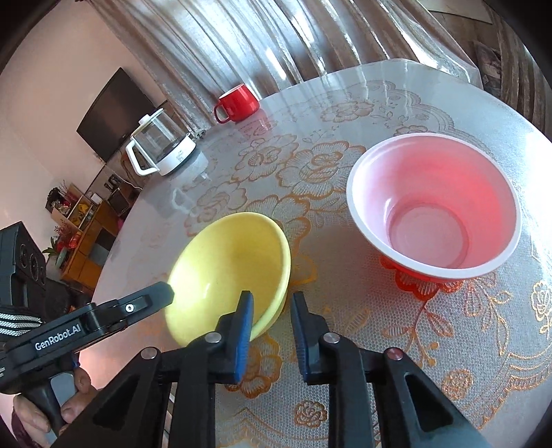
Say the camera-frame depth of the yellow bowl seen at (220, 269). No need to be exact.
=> 19 cm, roughly.
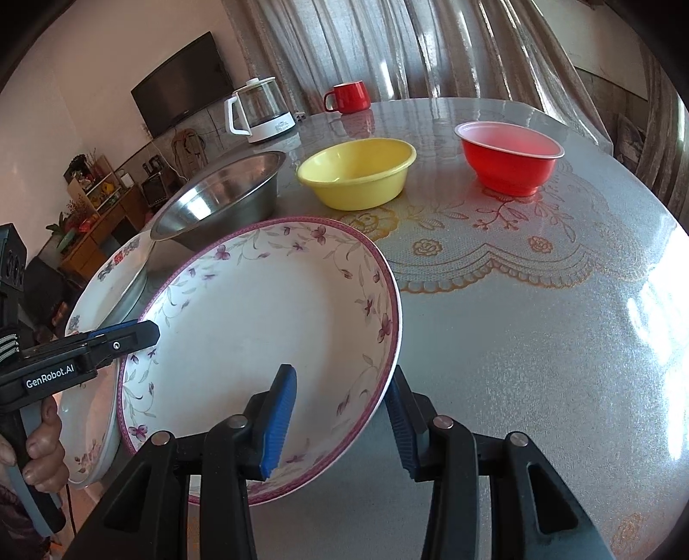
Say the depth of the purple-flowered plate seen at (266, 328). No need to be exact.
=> 18 cm, roughly.
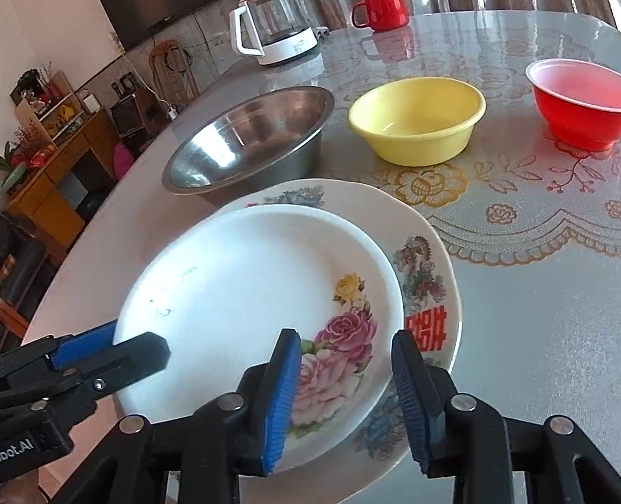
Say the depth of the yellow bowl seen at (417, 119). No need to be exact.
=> 30 cm, roughly.
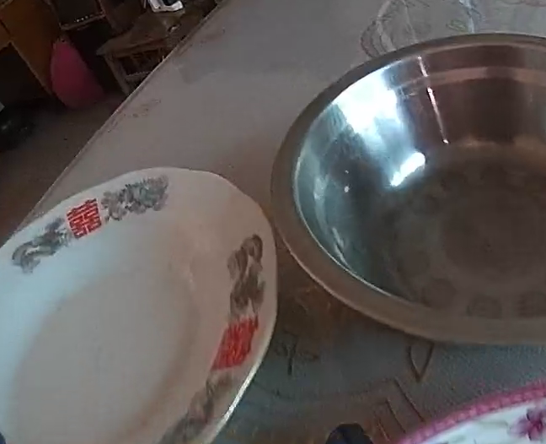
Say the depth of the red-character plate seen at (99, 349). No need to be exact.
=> 24 cm, roughly.
